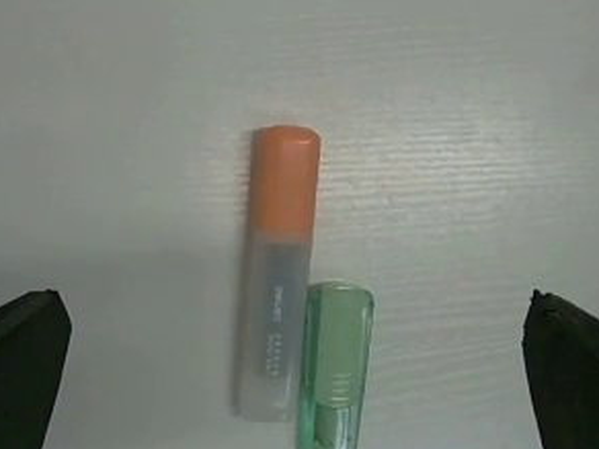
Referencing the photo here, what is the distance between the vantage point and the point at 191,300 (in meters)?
0.324

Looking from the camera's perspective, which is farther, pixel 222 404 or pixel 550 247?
pixel 550 247

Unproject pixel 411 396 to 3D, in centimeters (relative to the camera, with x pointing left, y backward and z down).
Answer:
(-4.8, -34.5, 7.4)

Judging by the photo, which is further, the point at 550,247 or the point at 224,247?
the point at 550,247

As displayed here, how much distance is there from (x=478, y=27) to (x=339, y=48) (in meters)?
0.063

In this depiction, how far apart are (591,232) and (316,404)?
0.146 meters

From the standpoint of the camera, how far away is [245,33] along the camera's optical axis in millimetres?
323

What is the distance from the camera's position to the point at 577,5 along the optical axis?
0.352 metres

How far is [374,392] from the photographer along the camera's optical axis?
1.120ft

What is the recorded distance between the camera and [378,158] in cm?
33.7

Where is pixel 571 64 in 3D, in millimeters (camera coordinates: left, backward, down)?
(-121, -353, -71)

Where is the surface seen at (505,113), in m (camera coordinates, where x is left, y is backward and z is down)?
(-0.090, -0.347, -0.048)

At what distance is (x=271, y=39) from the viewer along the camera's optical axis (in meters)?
0.325

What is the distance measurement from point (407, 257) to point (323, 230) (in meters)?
0.039

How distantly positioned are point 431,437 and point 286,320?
0.087 metres

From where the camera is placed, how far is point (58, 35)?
0.309 meters

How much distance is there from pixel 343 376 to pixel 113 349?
0.301 ft

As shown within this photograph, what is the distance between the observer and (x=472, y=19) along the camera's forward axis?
34.2 centimetres

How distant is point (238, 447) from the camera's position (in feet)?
1.084

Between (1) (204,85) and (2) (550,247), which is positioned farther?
(2) (550,247)

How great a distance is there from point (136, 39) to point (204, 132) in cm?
4.4
